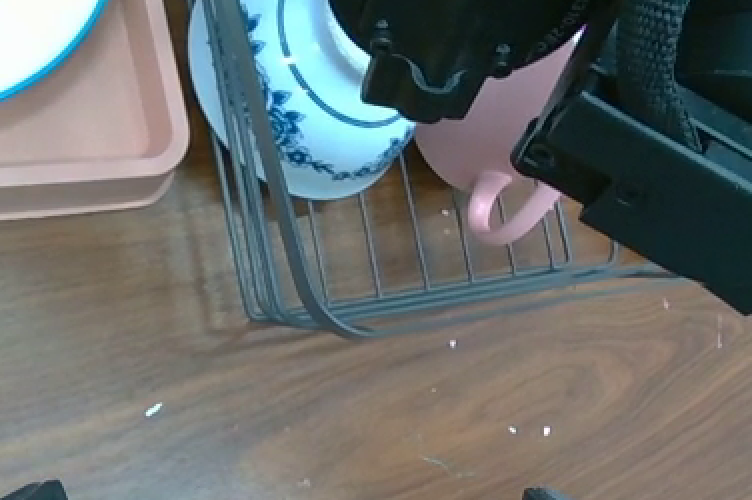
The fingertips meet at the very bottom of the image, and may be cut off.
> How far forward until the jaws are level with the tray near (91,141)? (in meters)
The tray near (91,141) is 0.205 meters ahead.
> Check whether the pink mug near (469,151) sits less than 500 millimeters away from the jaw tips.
Yes
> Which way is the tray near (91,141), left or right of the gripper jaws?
It's left for the tray near (91,141).
